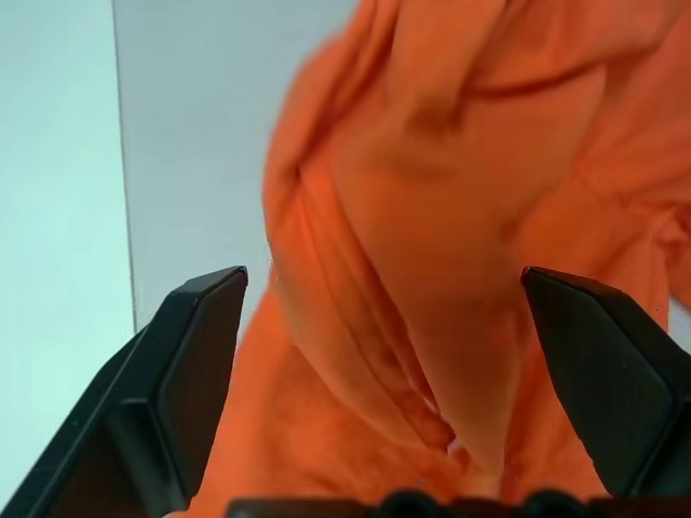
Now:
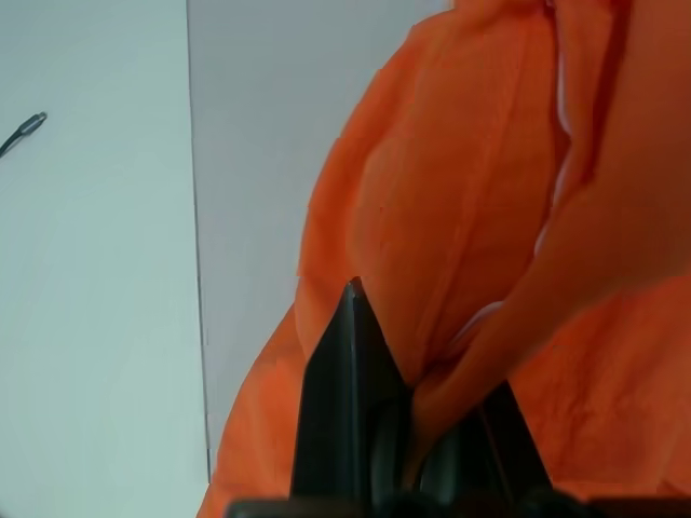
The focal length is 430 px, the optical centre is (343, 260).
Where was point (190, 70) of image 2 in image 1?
[117, 108]
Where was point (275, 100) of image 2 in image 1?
[208, 142]
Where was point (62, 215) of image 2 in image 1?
out of view
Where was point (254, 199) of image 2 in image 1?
[188, 247]
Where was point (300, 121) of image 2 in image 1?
[235, 165]
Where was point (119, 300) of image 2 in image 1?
[41, 361]
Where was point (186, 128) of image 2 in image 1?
[113, 171]
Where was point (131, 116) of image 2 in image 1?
[52, 156]
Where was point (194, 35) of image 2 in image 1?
[121, 70]
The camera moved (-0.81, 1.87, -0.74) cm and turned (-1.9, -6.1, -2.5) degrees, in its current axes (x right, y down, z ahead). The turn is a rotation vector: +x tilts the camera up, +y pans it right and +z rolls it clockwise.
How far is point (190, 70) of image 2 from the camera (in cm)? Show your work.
Match in image 1: (117, 108)
Lens distortion: small
Corrected for the turn = (117, 108) rotated by (1.9, 6.1, 2.5) degrees = (177, 91)
Shift in y = 91 − 70 = 21 px
Pixels from centre = 91 − 260 = -169 px
Depth = (focal length × move down − pixels from centre × move ahead) ÷ shift = (430 × 1.87 − (-169) × (-0.74)) ÷ 21 = (804.1 − 125.06) ÷ 21 = 679.04 ÷ 21 = 32.3 cm
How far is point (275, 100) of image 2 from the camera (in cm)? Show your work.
Match in image 1: (208, 142)
Lens distortion: small
Corrected for the turn = (208, 142) rotated by (1.9, 6.1, 2.5) degrees = (261, 125)
Shift in y = 125 − 100 = 25 px
Pixels from centre = 125 − 260 = -135 px
Depth = (focal length × move down − pixels from centre × move ahead) ÷ shift = (430 × 1.87 − (-135) × (-0.74)) ÷ 25 = (804.1 − 99.9) ÷ 25 = 704.2 ÷ 25 = 28.2 cm
